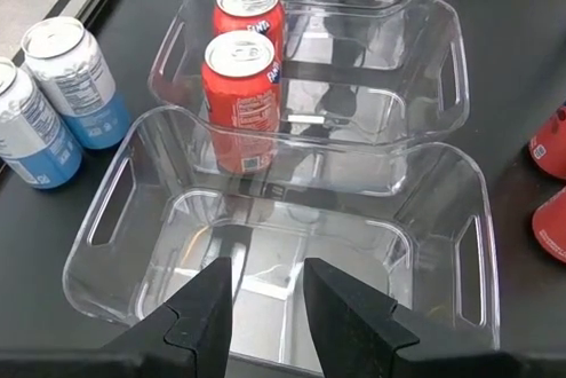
<question>If I'm facing the camera, should I look to my right or left of the red can at (565,144) to find the light blue can at (65,61)?</question>
<answer>Right</answer>
<question>Suppose this picture is shown in a mirrored, selfie-style preview. Does the red can at (565,144) appear on the right or left side of the light blue can at (65,61)?</question>
<answer>Left</answer>
